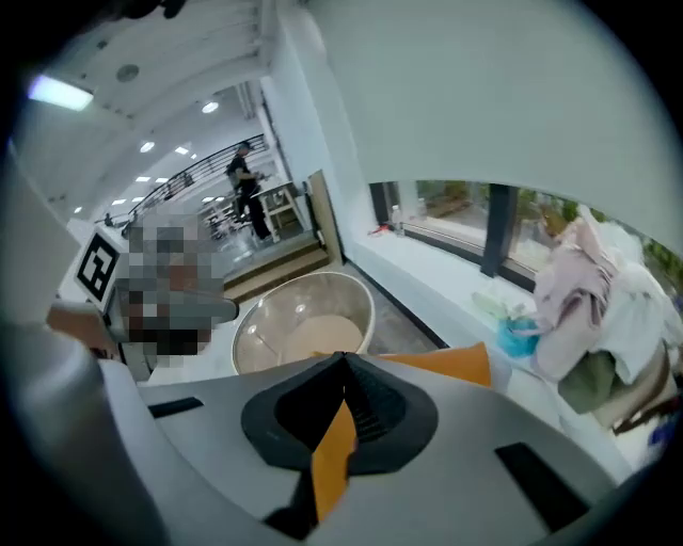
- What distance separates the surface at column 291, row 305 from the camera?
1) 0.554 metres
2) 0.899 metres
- 2
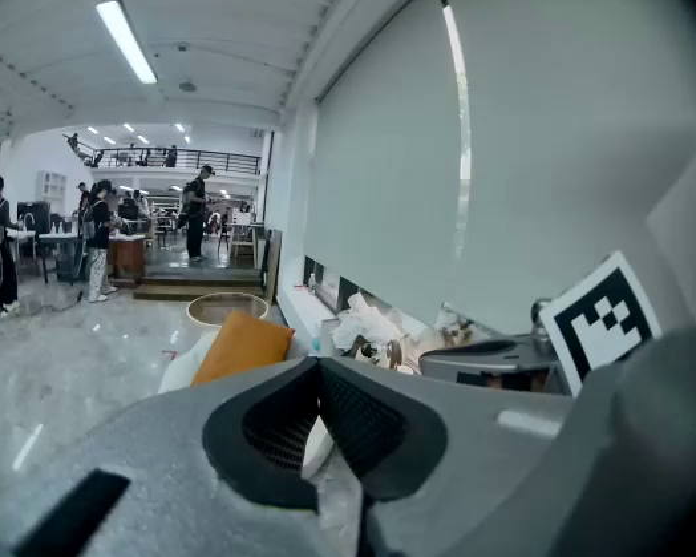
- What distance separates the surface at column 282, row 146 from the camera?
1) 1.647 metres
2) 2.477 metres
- 2
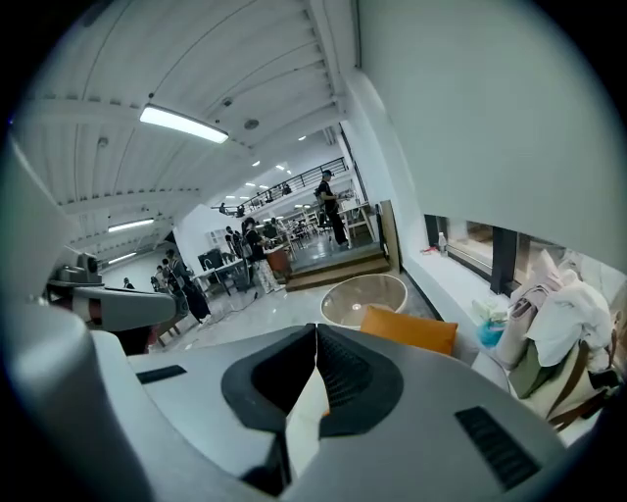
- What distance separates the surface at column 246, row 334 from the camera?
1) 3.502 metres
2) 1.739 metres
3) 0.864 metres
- 2
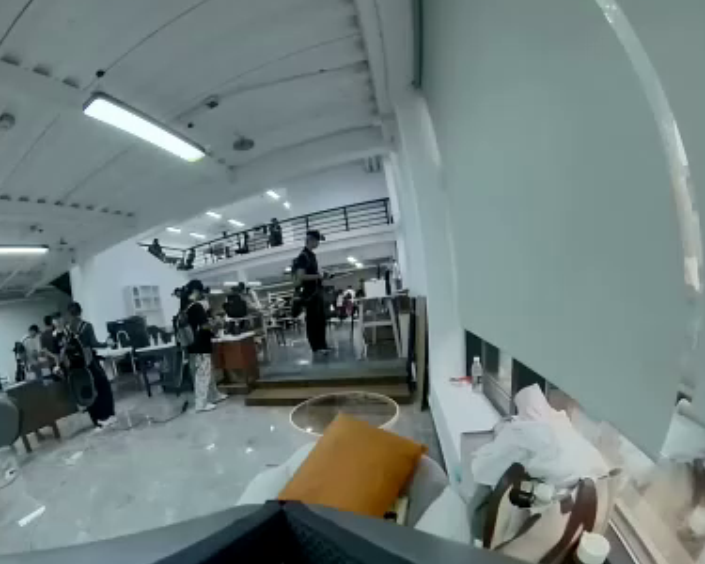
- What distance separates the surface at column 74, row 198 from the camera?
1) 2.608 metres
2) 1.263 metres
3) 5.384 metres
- 1
